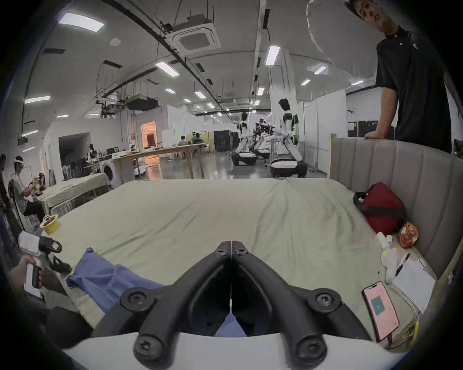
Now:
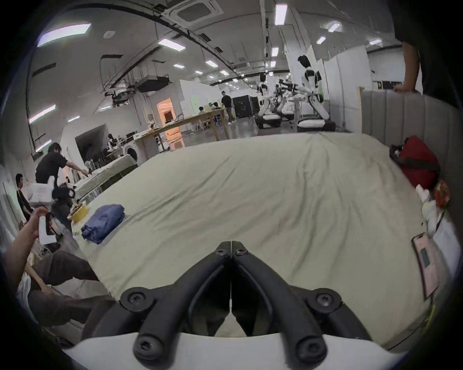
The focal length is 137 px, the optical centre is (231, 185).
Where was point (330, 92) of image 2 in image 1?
[306, 133]
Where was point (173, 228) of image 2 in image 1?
[134, 267]
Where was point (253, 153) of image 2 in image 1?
[217, 199]
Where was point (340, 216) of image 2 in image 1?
[283, 273]
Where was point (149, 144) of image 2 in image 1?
[126, 165]
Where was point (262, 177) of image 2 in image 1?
[218, 228]
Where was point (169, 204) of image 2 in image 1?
[132, 242]
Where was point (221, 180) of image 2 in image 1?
[181, 226]
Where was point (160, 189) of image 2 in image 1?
[127, 224]
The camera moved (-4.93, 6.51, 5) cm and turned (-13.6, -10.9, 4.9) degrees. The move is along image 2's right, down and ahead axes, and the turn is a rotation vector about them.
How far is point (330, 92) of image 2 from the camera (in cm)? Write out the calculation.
Same point in image 1: (306, 133)
Lens distortion: too large to triangulate
Depth by eye: about 240.9 cm
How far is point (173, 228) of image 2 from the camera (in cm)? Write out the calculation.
Same point in image 1: (134, 267)
Lens distortion: too large to triangulate
Depth by eye: about 32.8 cm
